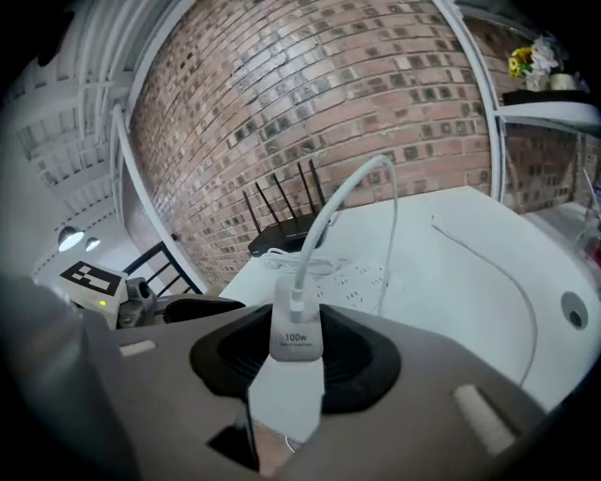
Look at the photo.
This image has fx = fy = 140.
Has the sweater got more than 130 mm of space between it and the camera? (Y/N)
I can't spot any sweater.
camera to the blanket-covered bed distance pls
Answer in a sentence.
I can't answer that: there isn't a blanket-covered bed in the photo.
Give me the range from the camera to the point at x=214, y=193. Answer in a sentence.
I'd say 721 mm.
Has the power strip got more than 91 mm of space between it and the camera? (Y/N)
Y.
